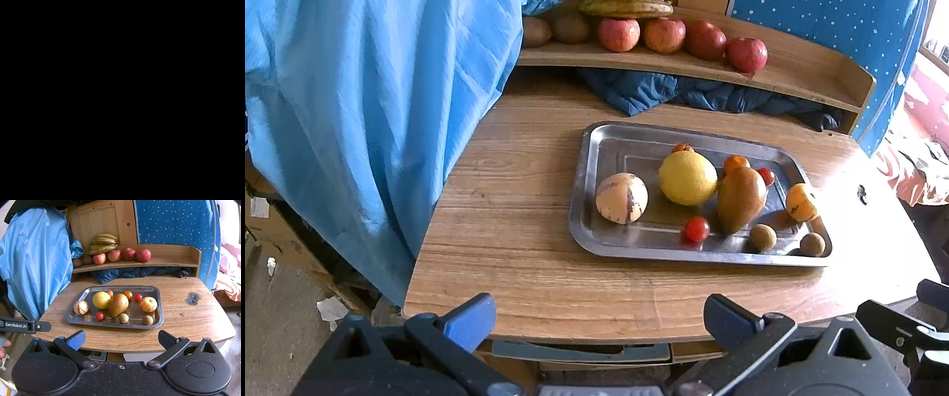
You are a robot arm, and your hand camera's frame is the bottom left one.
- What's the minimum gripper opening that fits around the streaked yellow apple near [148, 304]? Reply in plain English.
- Around 50 mm, I'd say.
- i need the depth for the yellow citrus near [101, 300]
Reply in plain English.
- 340 mm, roughly.
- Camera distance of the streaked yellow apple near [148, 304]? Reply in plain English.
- It's about 307 mm away.
